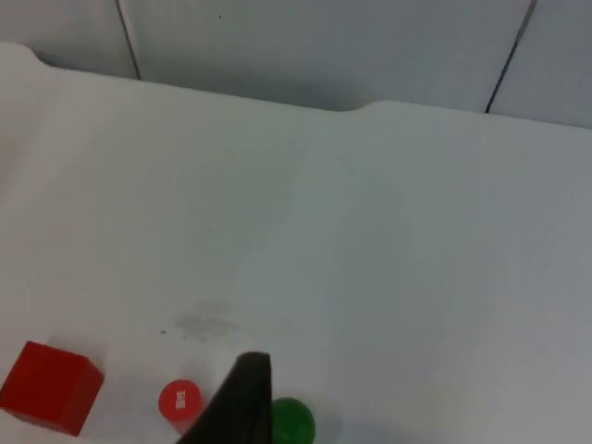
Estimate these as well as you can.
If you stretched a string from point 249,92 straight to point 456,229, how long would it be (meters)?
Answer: 0.286 m.
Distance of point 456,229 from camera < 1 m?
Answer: Yes.
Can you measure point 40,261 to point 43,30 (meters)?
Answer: 0.285 m.
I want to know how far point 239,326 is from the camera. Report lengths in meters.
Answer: 0.481 m.
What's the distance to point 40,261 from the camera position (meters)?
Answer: 0.507 m.
